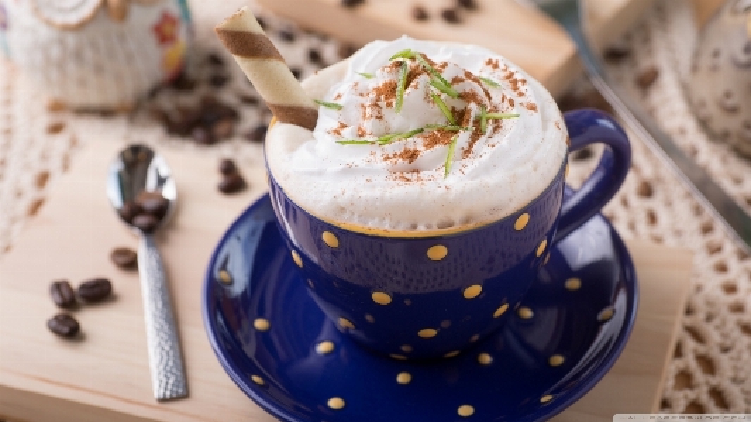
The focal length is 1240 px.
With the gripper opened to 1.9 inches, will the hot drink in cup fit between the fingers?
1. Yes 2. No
2
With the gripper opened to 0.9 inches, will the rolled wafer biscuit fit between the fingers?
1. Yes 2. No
1
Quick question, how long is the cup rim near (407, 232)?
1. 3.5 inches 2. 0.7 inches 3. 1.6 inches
1
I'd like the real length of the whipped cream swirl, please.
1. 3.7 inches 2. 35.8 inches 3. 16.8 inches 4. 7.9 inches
1
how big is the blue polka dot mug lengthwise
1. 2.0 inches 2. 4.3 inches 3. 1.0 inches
2
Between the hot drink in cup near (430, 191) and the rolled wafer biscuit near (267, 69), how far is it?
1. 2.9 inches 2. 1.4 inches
1
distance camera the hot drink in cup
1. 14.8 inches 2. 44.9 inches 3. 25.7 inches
1
